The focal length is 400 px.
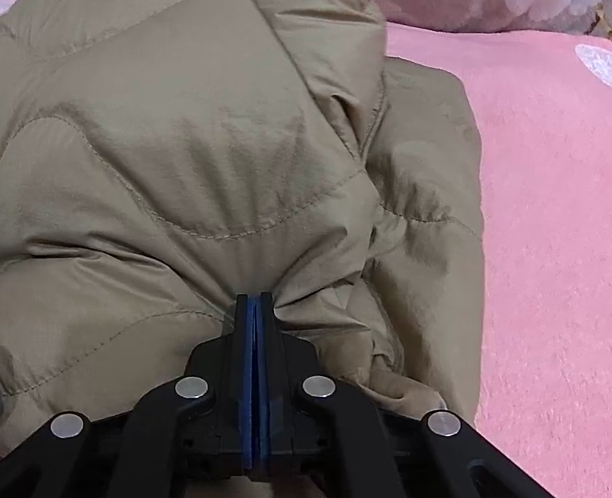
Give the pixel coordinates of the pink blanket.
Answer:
(607, 261)

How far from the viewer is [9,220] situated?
96 mm

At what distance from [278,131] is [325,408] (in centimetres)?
7.5

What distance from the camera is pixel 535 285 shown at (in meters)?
0.168

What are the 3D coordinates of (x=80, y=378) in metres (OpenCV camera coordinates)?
(-0.054, 0.034, 0.084)

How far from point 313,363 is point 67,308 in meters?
0.063

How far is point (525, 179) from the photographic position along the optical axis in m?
0.214

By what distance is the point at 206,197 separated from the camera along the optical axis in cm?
10.7

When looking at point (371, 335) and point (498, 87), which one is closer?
point (371, 335)

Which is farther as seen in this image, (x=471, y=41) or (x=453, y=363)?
(x=471, y=41)

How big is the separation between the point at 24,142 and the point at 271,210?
8.2 centimetres

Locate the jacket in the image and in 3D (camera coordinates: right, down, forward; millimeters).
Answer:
[190,138], at (-31, -30, 103)

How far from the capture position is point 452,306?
0.108m

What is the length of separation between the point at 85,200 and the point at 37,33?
0.089 m

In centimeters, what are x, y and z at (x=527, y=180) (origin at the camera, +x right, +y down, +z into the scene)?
(13.6, -3.8, 21.3)

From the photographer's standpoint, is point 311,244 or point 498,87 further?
point 498,87

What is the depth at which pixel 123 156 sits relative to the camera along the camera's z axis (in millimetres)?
99

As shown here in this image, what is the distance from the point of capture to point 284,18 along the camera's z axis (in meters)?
0.116

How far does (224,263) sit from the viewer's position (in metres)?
0.114
